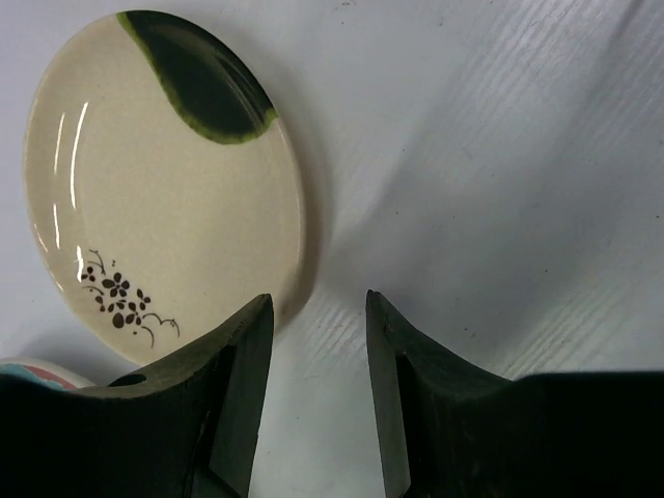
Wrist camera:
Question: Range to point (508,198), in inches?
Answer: 5.2 in.

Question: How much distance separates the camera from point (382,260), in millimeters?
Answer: 152 mm.

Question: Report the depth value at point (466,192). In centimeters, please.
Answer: 13.6 cm.

